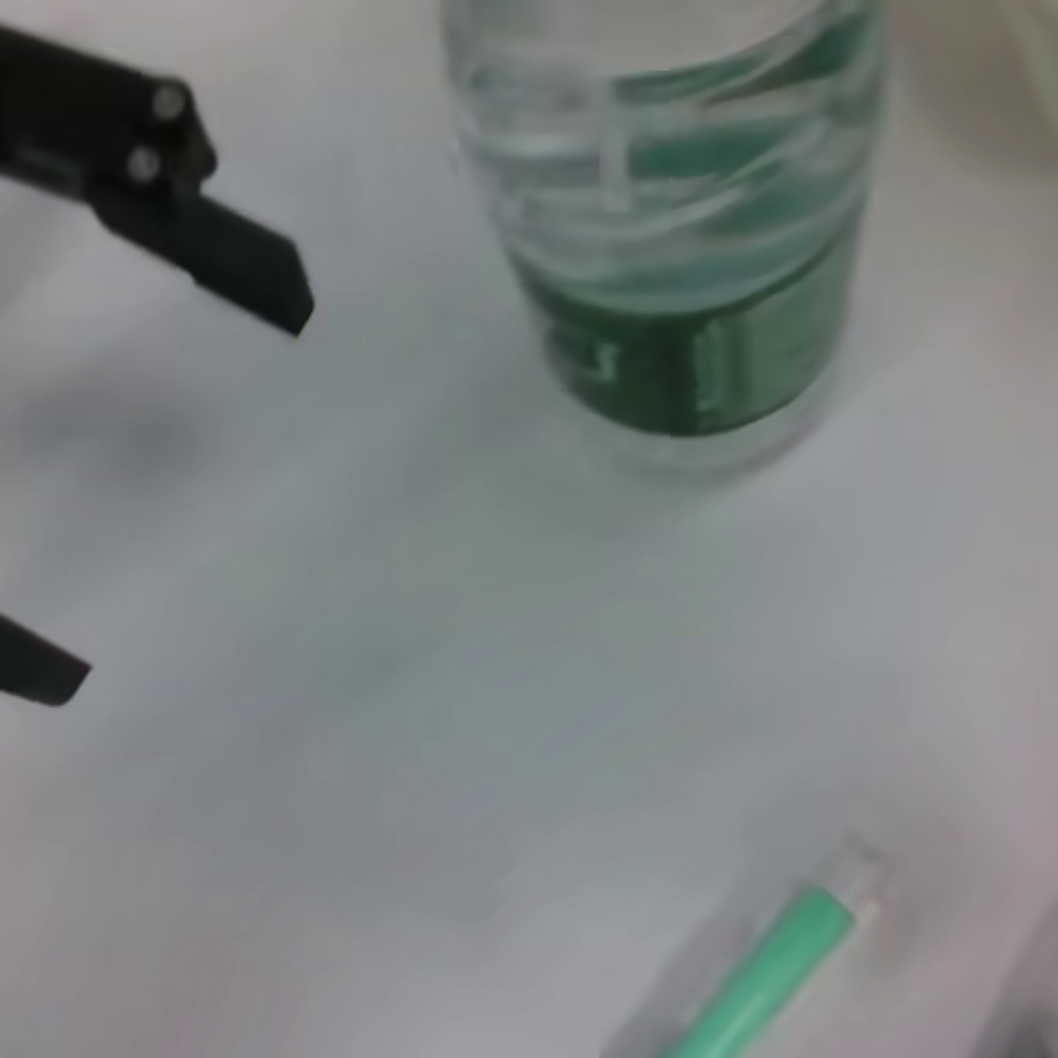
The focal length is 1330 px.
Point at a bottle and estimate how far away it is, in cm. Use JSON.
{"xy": [671, 153], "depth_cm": 16.7}
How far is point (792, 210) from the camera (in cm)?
18.2
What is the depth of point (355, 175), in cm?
31.0
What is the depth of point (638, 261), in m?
0.185
